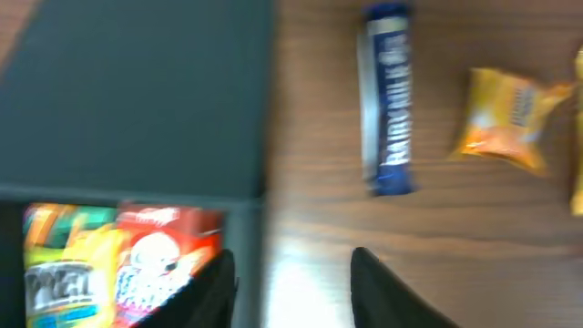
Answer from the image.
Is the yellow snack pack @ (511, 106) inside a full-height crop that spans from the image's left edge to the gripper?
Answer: No
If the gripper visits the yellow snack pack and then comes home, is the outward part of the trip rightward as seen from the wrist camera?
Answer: Yes
